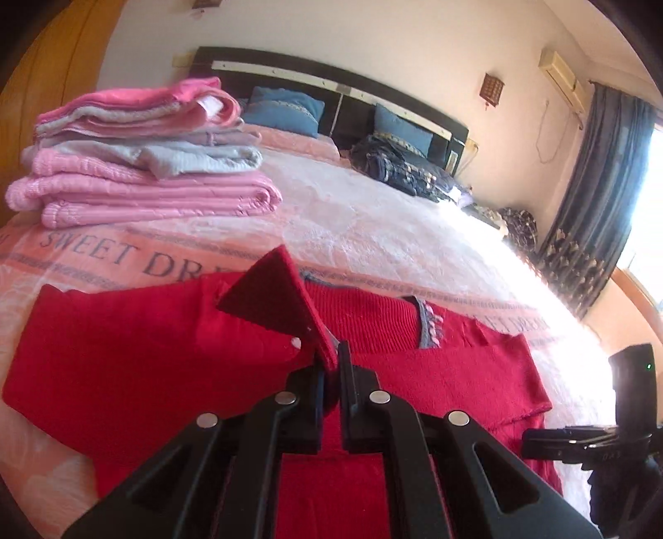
### Check whether the distance from the camera to point (493, 350) exceeds 20 cm.
yes

### does the camera sit more than 11 cm from point (166, 313)
yes

### What's the camera depth reading for point (192, 141) (cm)?
29.8 cm

### How much distance separates the camera from point (448, 247) (cm)?
61.4 cm

